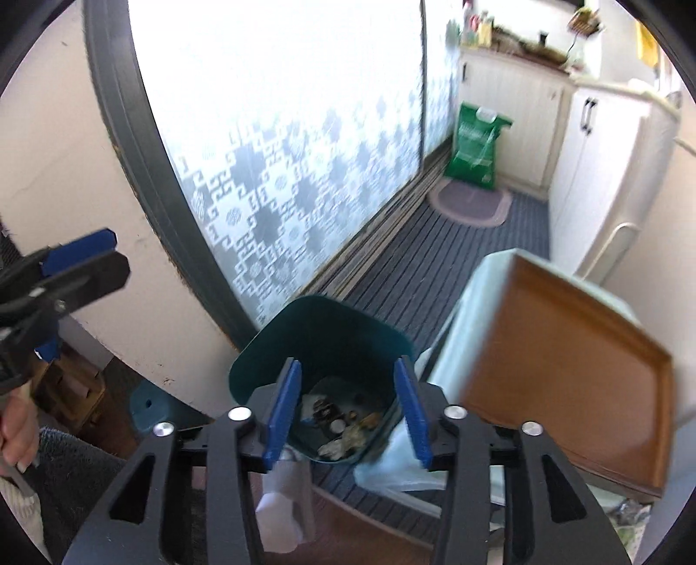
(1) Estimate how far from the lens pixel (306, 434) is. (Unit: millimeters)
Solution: 532 mm or so.
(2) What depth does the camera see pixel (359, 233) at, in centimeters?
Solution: Its depth is about 76.4 cm.
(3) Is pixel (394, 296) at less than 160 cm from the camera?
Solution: yes
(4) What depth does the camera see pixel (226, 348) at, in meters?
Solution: About 0.415 m from the camera.
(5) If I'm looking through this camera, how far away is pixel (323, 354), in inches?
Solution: It's roughly 21.8 in from the lens.
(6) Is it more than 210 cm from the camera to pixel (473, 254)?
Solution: no
